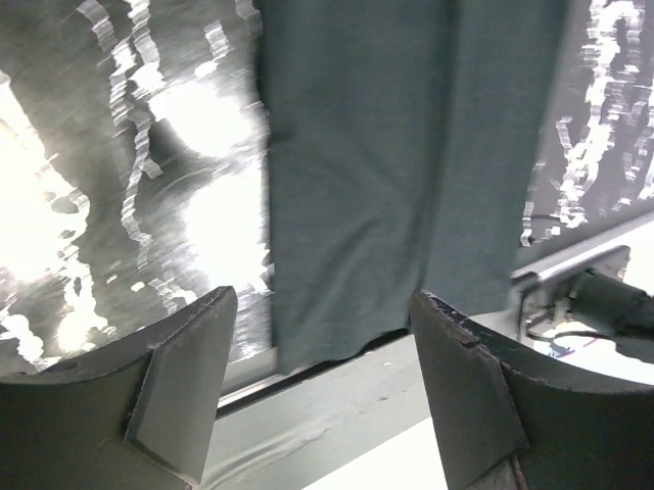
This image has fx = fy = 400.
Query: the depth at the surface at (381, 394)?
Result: 37.3 centimetres.
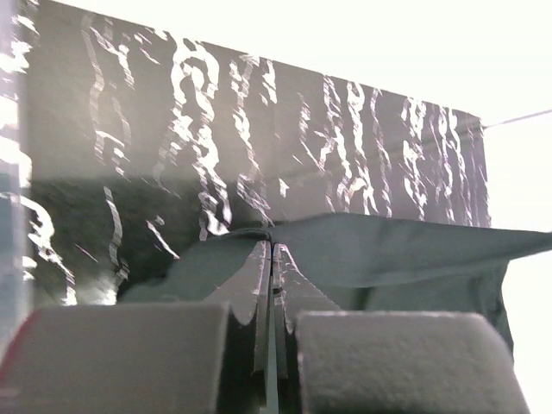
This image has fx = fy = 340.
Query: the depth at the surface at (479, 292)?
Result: 56.2 centimetres.
